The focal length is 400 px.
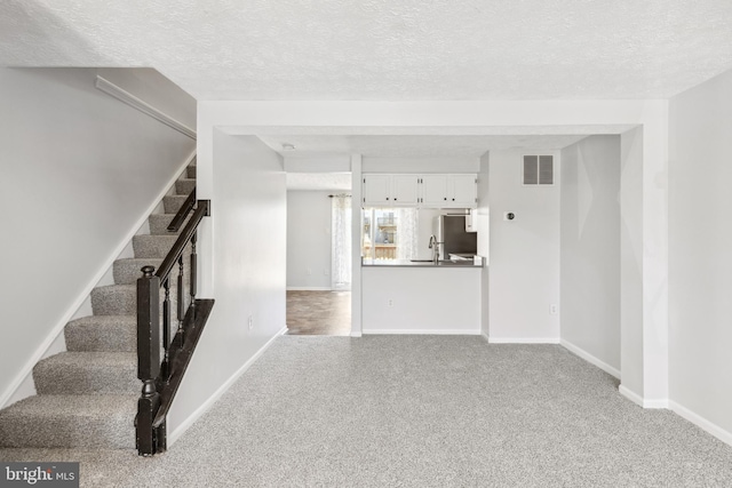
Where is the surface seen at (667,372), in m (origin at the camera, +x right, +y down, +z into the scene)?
(2.21, 0.94, 2.90)

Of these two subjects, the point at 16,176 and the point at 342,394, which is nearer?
the point at 16,176

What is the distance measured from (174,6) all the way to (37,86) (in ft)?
5.16

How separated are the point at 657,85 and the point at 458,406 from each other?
2595mm

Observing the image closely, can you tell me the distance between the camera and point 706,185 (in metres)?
2.55

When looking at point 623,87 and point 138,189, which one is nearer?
point 623,87

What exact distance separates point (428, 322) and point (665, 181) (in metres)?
3.09

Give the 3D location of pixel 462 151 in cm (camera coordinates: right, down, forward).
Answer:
(117, -112, 480)

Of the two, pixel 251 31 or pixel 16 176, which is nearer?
pixel 251 31

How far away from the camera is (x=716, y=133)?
247cm

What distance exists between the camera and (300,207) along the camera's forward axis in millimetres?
9156

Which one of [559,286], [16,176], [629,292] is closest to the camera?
[16,176]

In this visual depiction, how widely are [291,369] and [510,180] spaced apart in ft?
11.0

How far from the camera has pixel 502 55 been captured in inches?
86.0

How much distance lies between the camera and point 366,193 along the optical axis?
5.29 m

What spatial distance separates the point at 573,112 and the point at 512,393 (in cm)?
222

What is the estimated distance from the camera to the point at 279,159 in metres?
5.03

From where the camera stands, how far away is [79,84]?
293 cm

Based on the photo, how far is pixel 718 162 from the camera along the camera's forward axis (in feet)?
8.04

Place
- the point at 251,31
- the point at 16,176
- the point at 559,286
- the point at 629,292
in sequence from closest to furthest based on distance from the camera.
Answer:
the point at 251,31
the point at 16,176
the point at 629,292
the point at 559,286

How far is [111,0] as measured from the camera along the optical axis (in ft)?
5.48

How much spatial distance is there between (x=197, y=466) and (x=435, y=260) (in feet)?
13.0

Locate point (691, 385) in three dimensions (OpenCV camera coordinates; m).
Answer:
(2.21, 0.96, 2.70)
